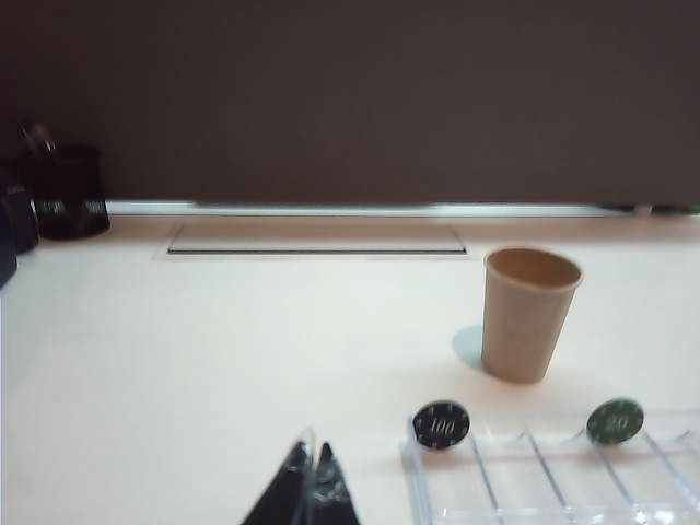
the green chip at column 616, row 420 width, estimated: 38 mm
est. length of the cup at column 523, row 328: 110 mm
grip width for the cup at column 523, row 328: 59 mm
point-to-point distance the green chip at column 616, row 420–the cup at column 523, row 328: 84 mm
